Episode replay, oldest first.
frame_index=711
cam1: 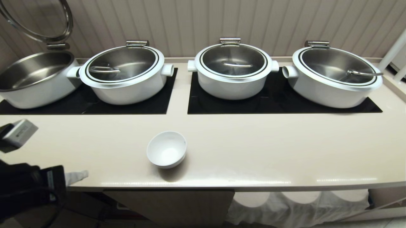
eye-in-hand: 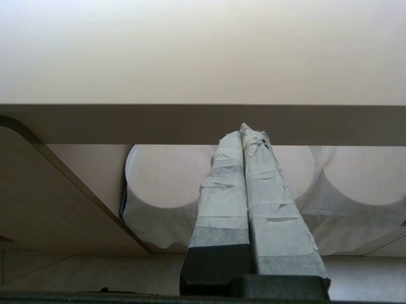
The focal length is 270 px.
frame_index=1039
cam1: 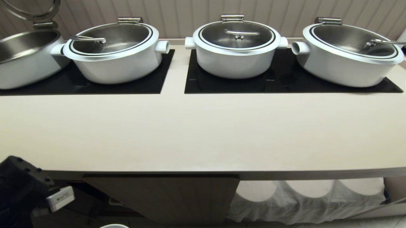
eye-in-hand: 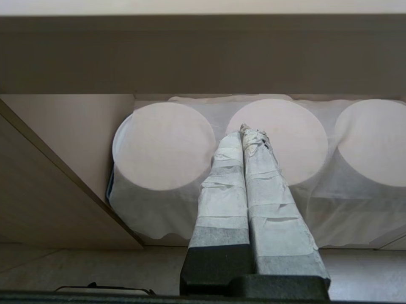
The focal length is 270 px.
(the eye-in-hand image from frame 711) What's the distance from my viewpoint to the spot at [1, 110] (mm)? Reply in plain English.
Looks like 317 millimeters.
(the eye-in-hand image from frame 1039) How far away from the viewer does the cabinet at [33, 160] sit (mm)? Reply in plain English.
It's about 425 millimeters away.
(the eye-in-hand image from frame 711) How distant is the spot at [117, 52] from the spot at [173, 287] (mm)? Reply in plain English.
Around 896 millimeters, point to point.
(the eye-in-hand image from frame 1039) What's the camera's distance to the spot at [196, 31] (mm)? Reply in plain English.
Maybe 220 millimeters.
